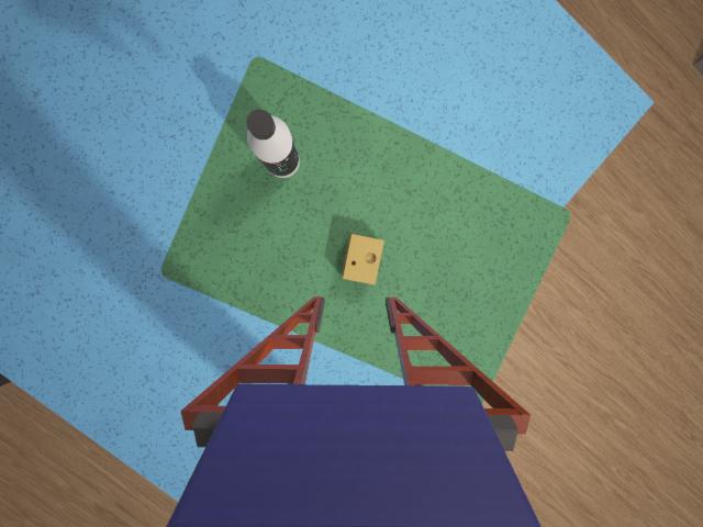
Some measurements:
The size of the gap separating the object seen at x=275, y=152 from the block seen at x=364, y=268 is 136 mm.
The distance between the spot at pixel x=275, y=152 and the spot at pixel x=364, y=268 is 211 mm.
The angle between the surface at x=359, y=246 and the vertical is 90°.
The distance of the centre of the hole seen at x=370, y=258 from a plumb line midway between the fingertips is 49 mm.
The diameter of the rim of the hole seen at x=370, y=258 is 18 mm.
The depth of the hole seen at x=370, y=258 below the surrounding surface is 8 mm.
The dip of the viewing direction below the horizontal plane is 85°.
